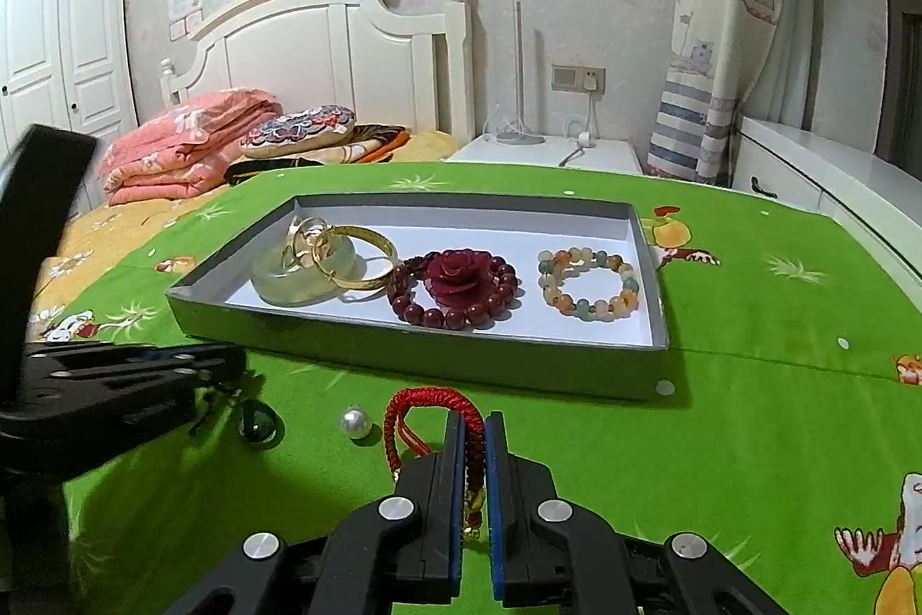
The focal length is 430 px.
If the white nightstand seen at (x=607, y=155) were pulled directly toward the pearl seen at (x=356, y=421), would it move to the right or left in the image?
left
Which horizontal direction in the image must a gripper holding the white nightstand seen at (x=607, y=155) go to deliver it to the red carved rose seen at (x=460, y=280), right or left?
left
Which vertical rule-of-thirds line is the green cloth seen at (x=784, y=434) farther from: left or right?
left
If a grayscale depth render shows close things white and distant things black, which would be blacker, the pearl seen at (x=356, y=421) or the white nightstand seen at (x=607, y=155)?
the white nightstand
